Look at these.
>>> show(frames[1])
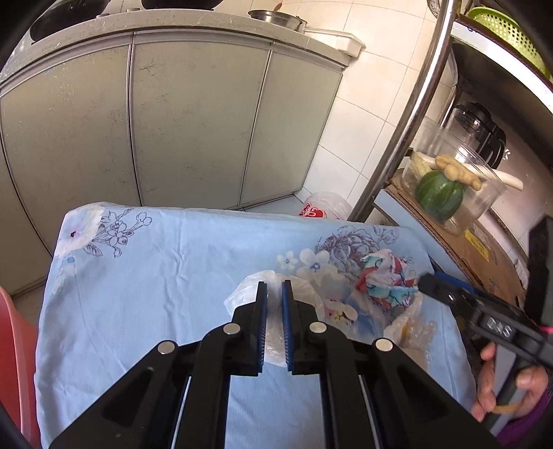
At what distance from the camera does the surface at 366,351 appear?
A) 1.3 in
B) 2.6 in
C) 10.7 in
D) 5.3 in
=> B)
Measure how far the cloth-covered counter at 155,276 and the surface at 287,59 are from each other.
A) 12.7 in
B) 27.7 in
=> B)
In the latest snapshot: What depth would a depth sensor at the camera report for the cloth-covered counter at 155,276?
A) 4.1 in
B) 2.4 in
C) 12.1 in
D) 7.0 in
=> D)
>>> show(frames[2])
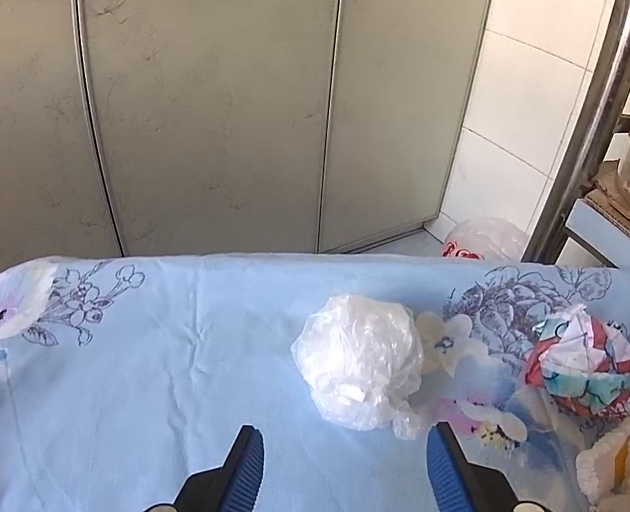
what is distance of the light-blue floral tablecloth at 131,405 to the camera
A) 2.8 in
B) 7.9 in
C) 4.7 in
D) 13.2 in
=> B)
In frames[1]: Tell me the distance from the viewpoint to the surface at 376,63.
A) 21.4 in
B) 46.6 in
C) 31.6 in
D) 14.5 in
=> A)
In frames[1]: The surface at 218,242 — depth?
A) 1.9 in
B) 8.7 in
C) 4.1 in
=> B)
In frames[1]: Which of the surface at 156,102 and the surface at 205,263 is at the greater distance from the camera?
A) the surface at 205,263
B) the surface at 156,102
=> B)
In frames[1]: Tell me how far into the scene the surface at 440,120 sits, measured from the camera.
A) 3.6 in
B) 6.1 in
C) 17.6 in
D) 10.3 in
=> C)
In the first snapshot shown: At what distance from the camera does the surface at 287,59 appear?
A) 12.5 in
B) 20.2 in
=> B)
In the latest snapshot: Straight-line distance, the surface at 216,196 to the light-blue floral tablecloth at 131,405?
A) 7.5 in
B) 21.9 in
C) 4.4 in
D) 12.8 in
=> B)
